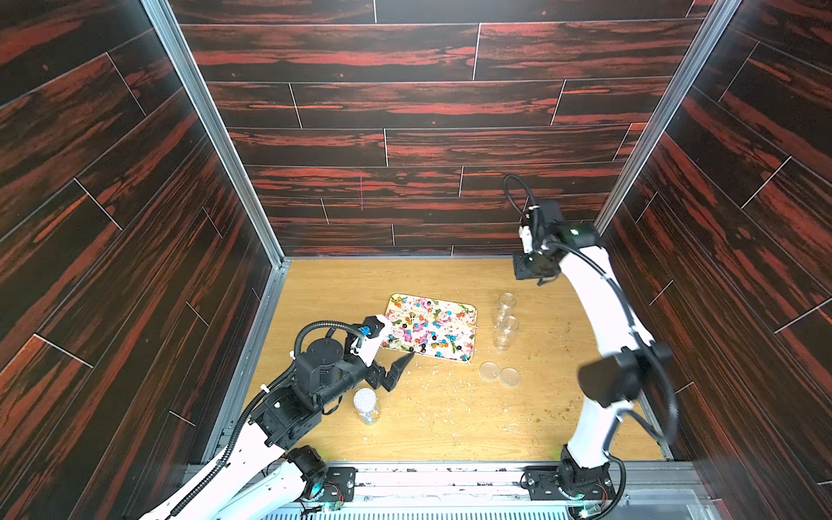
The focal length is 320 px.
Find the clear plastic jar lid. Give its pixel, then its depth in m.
(489, 370), 0.934 m
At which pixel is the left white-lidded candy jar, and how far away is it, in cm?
(365, 400), 76.3 cm
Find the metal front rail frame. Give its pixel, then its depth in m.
(441, 492), 0.744 m
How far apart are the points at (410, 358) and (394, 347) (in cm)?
35.8
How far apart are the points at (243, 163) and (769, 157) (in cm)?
123.4
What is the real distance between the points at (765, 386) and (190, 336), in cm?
123.7
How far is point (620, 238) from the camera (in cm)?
102.5
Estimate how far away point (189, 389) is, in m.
0.779
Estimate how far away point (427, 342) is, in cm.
98.2
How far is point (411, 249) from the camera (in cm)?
122.6
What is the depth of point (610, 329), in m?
0.491
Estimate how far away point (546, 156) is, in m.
0.923
